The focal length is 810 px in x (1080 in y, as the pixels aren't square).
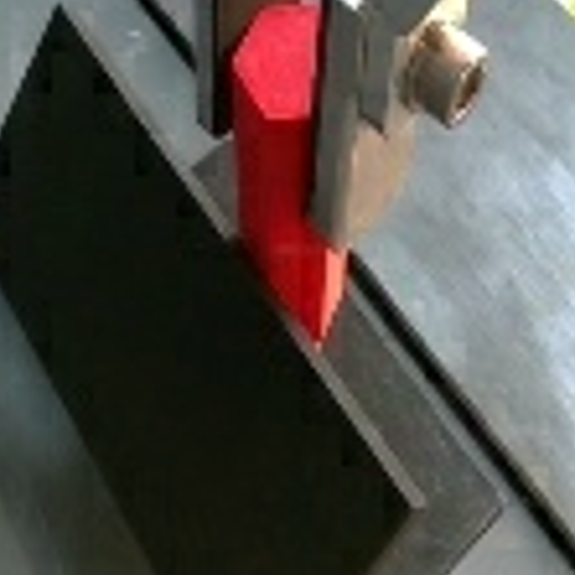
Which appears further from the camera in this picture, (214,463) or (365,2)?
(214,463)

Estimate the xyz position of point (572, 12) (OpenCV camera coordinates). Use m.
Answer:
(0.166, -0.120, 0.483)

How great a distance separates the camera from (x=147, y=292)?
0.552 ft

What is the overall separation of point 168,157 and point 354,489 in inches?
2.54

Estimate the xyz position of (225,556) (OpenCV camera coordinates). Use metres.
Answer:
(-0.012, 0.039, 0.155)

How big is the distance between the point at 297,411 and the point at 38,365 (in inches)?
2.65

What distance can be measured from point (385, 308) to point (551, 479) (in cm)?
9.6

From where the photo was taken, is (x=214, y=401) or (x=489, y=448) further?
(x=489, y=448)

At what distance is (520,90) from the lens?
17.87 inches

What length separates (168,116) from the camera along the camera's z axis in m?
0.375

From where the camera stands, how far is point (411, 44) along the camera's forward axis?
110 mm

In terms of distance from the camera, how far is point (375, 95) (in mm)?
115

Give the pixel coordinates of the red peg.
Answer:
(287, 157)

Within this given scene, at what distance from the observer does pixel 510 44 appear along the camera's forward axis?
470 mm

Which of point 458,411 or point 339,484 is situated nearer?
point 339,484

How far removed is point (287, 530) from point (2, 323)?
7.9 cm

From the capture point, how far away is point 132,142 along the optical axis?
172 millimetres

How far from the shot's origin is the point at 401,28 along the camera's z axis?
108 millimetres
